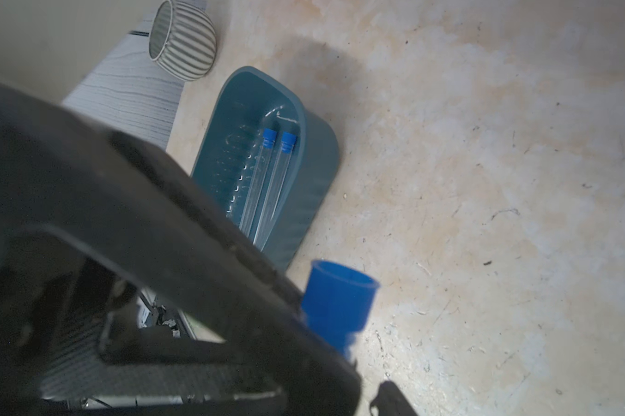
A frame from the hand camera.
(1) How much approach distance remains between the fingertips and the blue cap at (287,142)? Round it.
Solution: about 27 centimetres
(2) Which way is the blue cap at (287,142) from the gripper, left or right?
Solution: left
